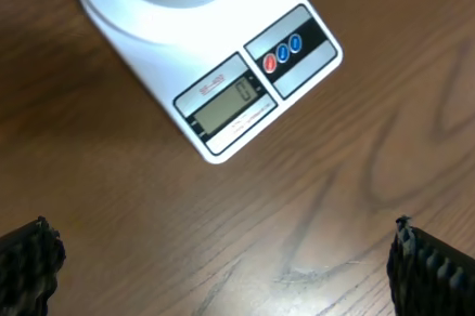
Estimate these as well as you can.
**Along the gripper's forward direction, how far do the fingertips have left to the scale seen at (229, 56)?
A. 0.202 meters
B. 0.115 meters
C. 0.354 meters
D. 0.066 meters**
A. 0.202 meters

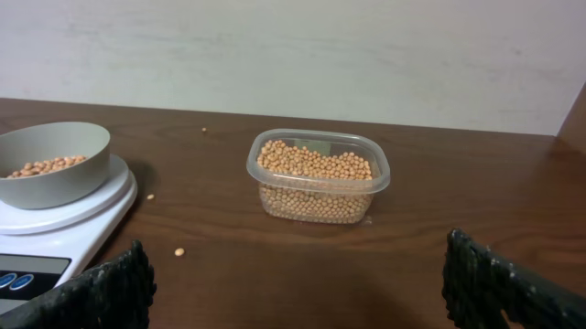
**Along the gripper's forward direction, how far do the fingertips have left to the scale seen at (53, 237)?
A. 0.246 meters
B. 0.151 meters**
B. 0.151 meters

